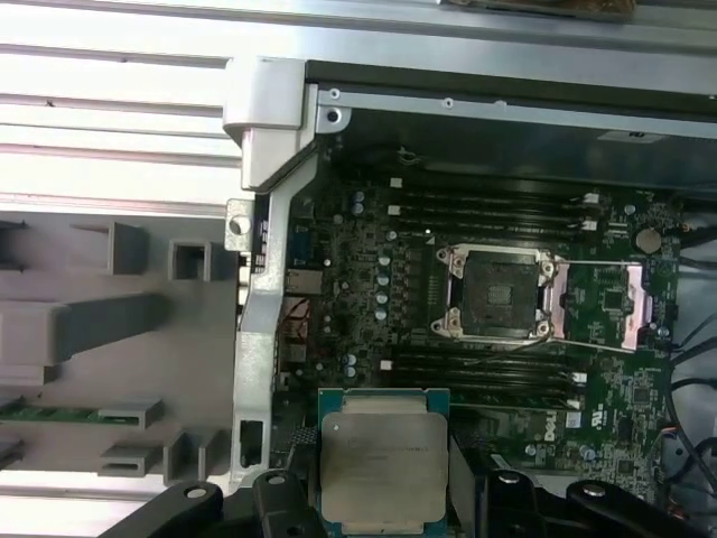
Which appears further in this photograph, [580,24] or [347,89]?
[580,24]

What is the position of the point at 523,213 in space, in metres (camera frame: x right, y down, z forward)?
(0.130, -0.048, 0.344)

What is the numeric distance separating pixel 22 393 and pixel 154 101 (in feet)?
0.848

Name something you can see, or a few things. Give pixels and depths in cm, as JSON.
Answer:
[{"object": "cpu", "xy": [383, 465], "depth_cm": 15.0}, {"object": "green memory stick", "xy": [44, 413], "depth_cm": 34.2}, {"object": "black socket", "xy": [495, 294], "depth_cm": 34.5}]

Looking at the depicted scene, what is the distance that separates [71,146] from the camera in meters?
0.358

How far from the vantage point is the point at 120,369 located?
13.97 inches

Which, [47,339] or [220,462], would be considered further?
[220,462]

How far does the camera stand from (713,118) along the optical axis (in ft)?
0.645

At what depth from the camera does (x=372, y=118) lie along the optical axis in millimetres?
211

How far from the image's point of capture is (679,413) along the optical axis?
0.366m

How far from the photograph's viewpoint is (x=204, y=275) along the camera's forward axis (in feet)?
1.044

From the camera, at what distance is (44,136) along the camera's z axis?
0.357m

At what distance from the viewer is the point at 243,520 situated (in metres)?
0.100

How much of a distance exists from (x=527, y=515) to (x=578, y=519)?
0.021 metres

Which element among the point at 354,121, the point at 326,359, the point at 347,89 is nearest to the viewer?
the point at 347,89

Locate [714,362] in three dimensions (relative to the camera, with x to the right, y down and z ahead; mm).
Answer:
(297, 72, 364)

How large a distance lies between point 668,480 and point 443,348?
0.706ft

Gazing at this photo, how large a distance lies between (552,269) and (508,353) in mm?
74
